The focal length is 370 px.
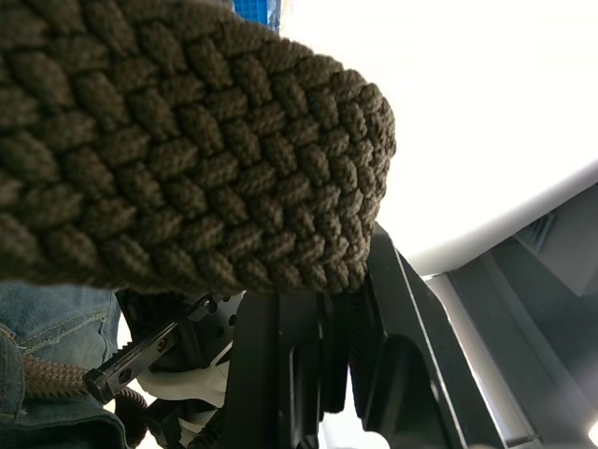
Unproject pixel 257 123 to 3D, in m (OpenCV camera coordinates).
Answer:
(-0.006, -0.016, 0.060)

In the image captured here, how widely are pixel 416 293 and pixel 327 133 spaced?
1.32 inches

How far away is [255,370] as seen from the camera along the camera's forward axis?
0.197 feet

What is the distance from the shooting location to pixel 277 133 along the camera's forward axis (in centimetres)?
6.1

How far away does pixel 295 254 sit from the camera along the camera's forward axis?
0.061 metres

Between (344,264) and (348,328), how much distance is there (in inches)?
0.55

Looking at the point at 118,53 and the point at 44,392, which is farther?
the point at 44,392

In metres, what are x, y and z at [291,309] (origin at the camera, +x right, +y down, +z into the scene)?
(-0.001, 0.016, 0.067)

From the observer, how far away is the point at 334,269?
63 millimetres

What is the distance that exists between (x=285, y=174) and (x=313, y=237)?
11mm

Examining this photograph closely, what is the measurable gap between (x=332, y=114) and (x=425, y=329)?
40 mm

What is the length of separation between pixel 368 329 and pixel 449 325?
0.049 ft

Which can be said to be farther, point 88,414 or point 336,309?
point 88,414

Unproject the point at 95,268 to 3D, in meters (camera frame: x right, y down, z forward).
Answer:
(-0.031, 0.007, 0.057)

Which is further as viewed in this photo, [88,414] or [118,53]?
[88,414]

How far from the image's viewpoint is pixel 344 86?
6.3cm

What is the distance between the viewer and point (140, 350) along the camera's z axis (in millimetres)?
159

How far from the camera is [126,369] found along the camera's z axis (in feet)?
0.515

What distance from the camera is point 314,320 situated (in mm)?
64

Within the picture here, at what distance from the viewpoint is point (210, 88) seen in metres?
0.058
